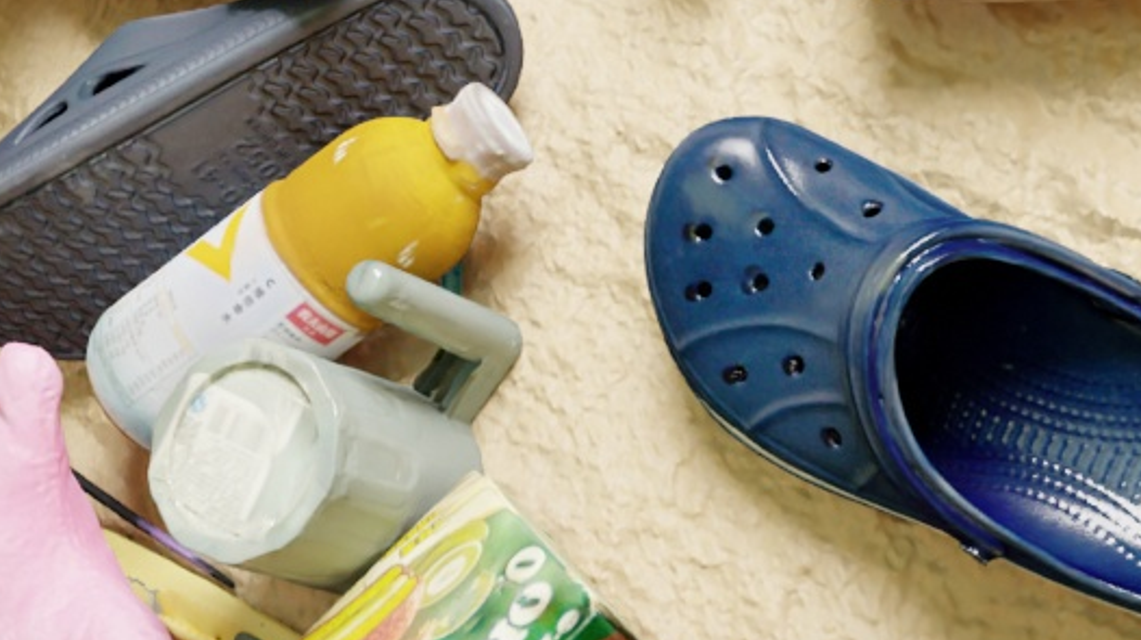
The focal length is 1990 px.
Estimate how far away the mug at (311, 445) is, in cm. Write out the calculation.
Edge pixels: (189, 548), (468, 297)
True size: about 13.5 cm
Size in the image = sqrt((468 - 189)^2 + (548 - 297)^2) = 375 px
Distance = focal length * true size / size in the image = 1990 * 13.5 / 375 = 71.6 cm
